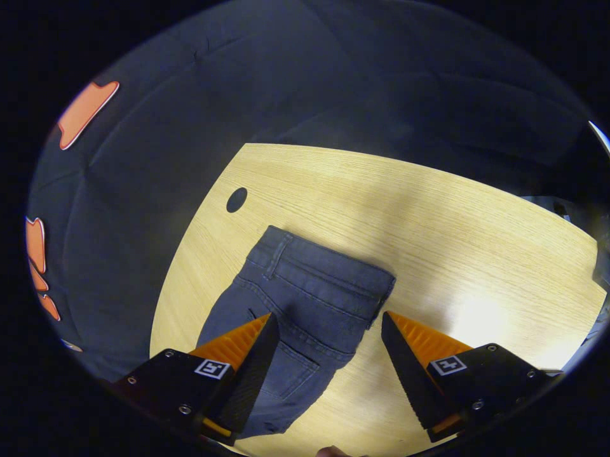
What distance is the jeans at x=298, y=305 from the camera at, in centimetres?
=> About 19.6 cm
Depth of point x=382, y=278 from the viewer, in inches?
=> About 6.8 in
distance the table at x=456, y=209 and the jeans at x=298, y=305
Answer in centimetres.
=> About 20.3 cm
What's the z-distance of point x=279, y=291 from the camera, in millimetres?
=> About 213 mm
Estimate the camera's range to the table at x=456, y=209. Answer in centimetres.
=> About 17.0 cm
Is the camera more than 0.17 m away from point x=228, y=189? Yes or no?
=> Yes
